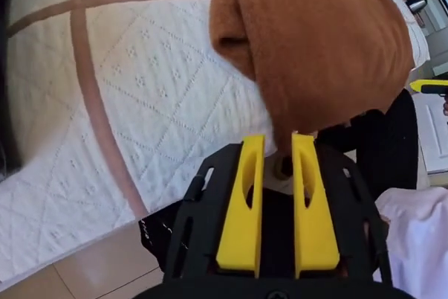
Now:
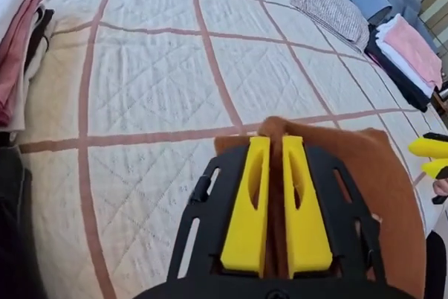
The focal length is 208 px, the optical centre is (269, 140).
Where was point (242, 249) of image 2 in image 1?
moved
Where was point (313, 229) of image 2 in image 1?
moved
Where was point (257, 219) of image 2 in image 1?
moved
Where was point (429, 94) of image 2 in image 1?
out of view
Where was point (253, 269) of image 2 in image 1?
on the gripper
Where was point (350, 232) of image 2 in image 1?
on the gripper
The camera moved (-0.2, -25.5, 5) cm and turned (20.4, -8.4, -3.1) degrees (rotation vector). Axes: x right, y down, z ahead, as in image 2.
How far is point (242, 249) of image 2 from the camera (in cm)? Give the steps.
In image 1: it moved, so can't triangulate
Depth by eye ≈ 6.5 cm
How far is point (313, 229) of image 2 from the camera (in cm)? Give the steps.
In image 1: it moved, so can't triangulate
Depth by eye ≈ 7.2 cm
